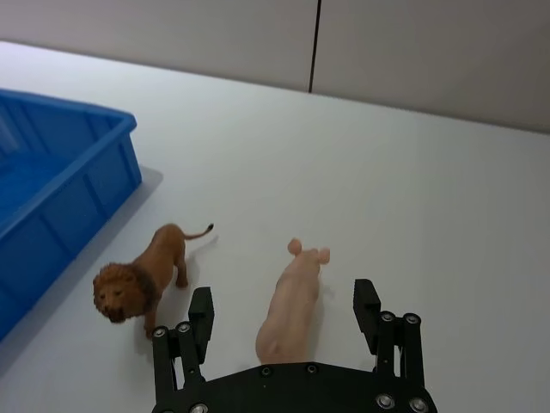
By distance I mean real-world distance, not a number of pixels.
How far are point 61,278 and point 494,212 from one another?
395 mm

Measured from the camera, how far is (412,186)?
356 millimetres

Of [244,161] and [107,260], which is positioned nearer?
[107,260]

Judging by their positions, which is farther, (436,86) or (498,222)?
(436,86)

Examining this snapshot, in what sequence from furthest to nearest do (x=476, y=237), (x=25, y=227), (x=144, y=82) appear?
(x=144, y=82) → (x=476, y=237) → (x=25, y=227)

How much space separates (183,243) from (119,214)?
106 millimetres

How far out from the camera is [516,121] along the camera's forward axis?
437 mm

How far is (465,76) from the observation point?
42.1 centimetres

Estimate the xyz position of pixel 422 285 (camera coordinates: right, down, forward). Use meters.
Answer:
(0.120, 0.063, 0.271)

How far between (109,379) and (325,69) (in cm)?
43.6

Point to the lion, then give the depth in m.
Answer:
(142, 279), 0.198 m

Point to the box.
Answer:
(51, 172)

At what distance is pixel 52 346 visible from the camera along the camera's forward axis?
0.746ft

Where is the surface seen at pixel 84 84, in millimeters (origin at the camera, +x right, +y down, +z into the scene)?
(-280, -182, 498)

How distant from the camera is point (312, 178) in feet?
1.189

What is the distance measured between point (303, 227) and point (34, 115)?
0.287 m

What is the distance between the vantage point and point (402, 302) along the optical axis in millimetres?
260

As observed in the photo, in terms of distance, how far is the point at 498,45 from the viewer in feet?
1.273

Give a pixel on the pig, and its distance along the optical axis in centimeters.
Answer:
(292, 305), 20.9 centimeters

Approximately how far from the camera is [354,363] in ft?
0.743
